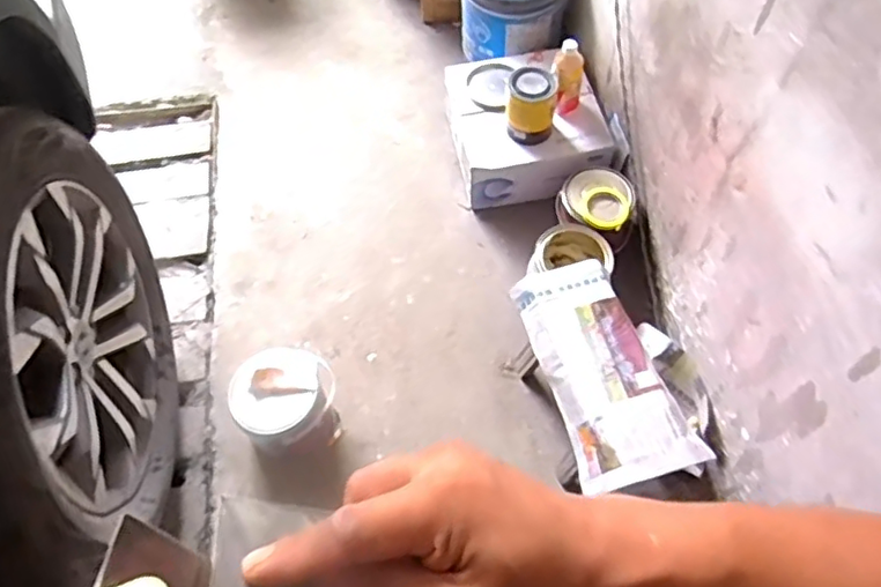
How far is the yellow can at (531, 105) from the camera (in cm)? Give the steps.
Edge pixels: (534, 65), (527, 145)
Real size ≈ 17.2 cm
Apparent size = sqrt((534 - 527)^2 + (145 - 65)^2) = 80 px
Focal length ≈ 680 px
Depth = focal length * real size / apparent size = 680 * 17.2 / 80 = 146.2 cm
